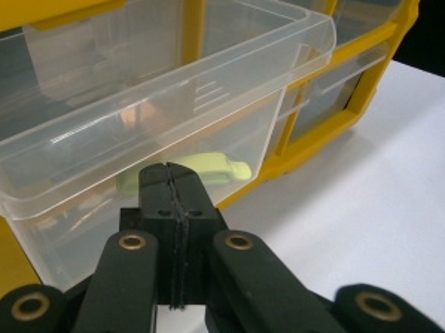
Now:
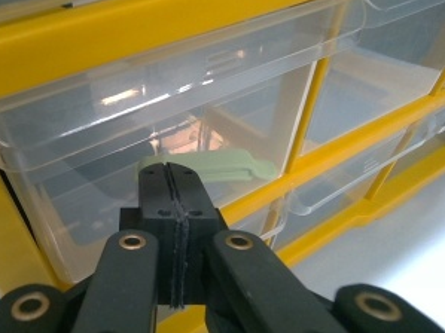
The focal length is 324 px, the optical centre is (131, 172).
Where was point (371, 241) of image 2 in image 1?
[282, 191]
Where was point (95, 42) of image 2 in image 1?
[9, 11]
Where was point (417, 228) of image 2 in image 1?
[318, 178]
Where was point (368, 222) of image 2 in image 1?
[280, 175]
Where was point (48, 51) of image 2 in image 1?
out of view
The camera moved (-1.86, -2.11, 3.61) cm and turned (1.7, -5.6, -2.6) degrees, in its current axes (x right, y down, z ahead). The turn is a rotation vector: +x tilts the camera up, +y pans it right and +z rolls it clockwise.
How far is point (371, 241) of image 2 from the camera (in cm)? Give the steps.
Match in image 1: (282, 191)
Lens distortion: small
Without the rotation = (282, 191) rotated by (-1.7, 5.6, 2.6) degrees = (322, 210)
Shift in x = 322 - 371 = -49 px
Pixels from centre = 322 - 131 = 191 px
Depth = (focal length * move right - pixels from centre * move ahead) / shift = (324 * (-1.86) - 191 * 3.61) / (-49) = (-602.64 - 689.51) / (-49) = -1292.15 / (-49) = 26.4 cm
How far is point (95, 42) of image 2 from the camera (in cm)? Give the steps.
Match in image 1: (9, 11)
Lens distortion: small
Without the rotation = (9, 11) rotated by (-1.7, 5.6, 2.6) degrees = (52, 23)
Shift in x = 52 - 95 = -43 px
Pixels from centre = 52 - 131 = -79 px
Depth = (focal length * move right - pixels from centre * move ahead) / shift = (324 * (-1.86) - (-79) * 3.61) / (-43) = (-602.64 - (-285.19)) / (-43) = -317.45 / (-43) = 7.4 cm
